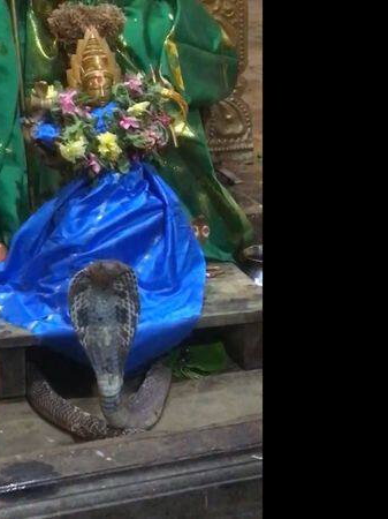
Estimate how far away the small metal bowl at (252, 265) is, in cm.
259.2
